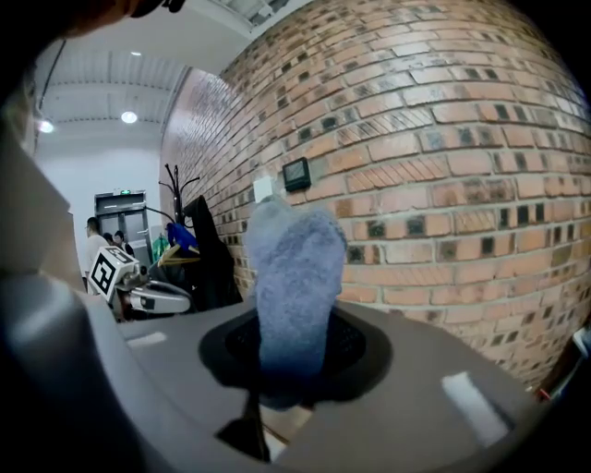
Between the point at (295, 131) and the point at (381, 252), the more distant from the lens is the point at (295, 131).
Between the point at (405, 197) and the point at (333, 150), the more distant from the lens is the point at (333, 150).
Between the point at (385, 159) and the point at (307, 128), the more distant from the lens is the point at (307, 128).
